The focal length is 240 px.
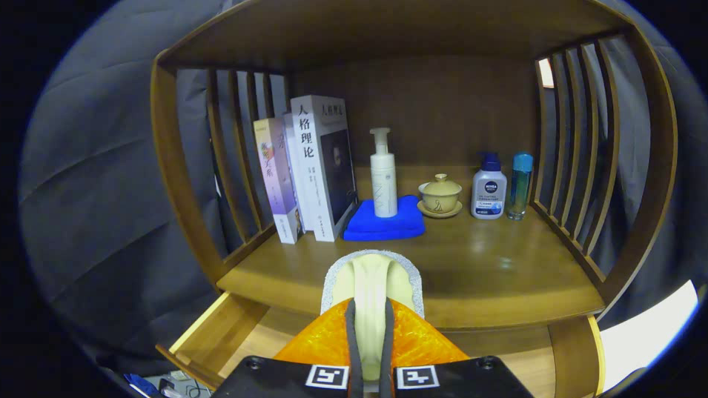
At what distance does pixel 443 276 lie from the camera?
0.28m

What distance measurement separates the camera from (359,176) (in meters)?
0.54

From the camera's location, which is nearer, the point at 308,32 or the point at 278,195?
the point at 308,32

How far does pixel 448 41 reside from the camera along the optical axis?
11.67 inches

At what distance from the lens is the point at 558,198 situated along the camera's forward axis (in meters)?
0.31

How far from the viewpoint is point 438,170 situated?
48.7 cm

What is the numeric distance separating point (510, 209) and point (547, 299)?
0.24 metres

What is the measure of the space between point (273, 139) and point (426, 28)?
0.30 meters

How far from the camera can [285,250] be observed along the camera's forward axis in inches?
15.30

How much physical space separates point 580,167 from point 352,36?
1.332 ft

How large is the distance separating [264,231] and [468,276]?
0.35 metres

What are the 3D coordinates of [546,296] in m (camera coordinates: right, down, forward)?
(0.221, 0.131, 0.193)

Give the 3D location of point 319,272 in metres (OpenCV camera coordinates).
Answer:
(-0.050, 0.117, 0.323)

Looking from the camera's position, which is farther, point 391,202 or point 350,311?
point 391,202

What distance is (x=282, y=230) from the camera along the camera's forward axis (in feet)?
1.33

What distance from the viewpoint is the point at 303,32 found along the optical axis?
0.25 metres

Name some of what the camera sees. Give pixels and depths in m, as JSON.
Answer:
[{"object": "folded blue cloth", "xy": [385, 221], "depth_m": 0.397}, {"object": "white pump bottle", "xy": [382, 177], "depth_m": 0.420}, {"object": "drawer", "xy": [221, 336], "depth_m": 0.266}, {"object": "slim blue bottle", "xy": [520, 184], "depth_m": 0.358}, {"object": "saucer", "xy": [441, 215], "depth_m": 0.421}]

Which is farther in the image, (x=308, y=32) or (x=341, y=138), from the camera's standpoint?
(x=341, y=138)
